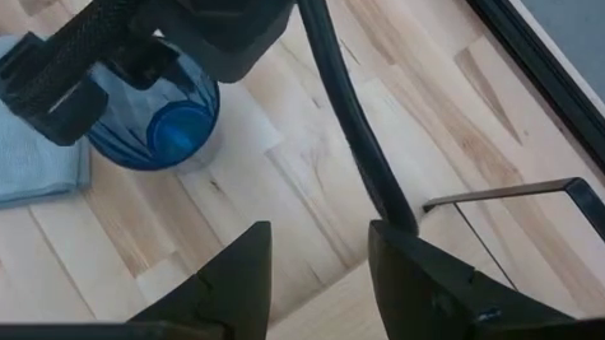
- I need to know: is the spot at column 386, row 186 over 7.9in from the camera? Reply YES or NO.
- NO.
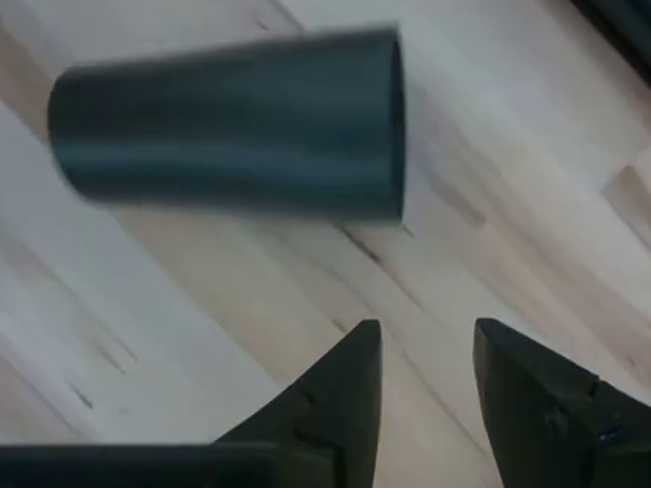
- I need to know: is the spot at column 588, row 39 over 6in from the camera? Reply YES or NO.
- YES.
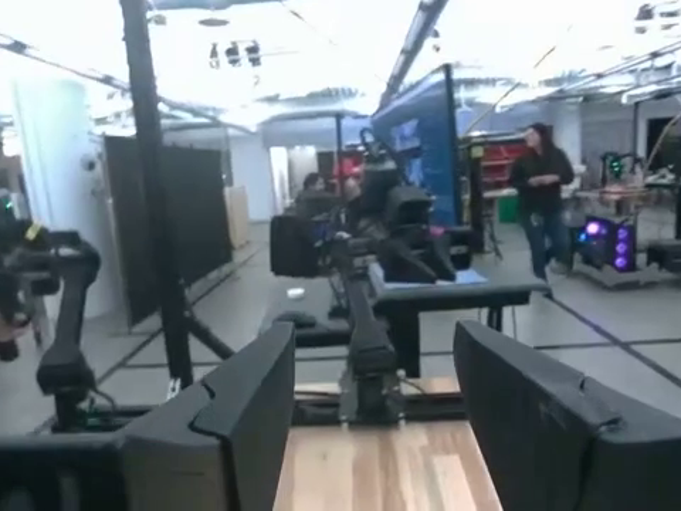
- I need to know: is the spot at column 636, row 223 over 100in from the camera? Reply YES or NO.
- YES.
